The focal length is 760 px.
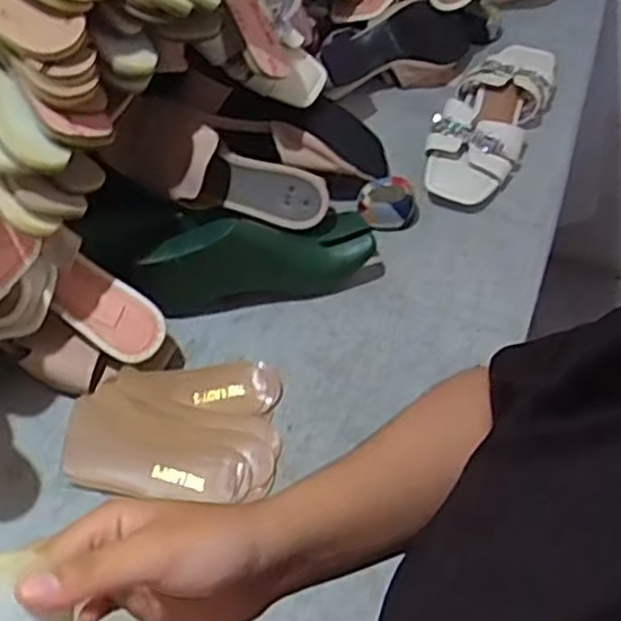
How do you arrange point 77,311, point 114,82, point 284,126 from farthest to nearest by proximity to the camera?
point 284,126 → point 77,311 → point 114,82

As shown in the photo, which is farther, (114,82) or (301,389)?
(301,389)

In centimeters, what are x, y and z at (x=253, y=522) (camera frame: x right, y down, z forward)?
(-2.6, 9.7, 35.4)

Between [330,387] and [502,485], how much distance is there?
37.9cm

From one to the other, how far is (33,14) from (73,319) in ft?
0.85

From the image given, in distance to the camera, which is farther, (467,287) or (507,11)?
(507,11)

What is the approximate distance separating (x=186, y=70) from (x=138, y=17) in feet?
0.35

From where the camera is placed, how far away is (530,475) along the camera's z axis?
330 millimetres

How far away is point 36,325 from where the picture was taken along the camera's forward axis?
0.66 meters

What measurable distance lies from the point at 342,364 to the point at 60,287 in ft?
0.87

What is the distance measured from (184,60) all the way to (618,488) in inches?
21.72

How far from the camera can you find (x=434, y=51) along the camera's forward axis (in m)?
0.91

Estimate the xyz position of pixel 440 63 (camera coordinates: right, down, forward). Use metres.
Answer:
(0.157, -0.299, 0.915)

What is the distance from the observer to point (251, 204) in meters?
0.75

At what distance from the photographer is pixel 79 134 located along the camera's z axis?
578mm

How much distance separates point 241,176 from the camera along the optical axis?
740 millimetres

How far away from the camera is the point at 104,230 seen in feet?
2.52

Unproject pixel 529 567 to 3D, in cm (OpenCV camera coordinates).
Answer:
(8.4, 9.9, 29.7)

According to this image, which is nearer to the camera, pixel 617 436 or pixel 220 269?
pixel 617 436

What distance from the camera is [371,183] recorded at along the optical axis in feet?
2.63

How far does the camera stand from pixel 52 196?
0.59 m

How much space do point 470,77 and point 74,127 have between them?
49.8 centimetres

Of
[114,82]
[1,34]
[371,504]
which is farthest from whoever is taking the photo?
[114,82]
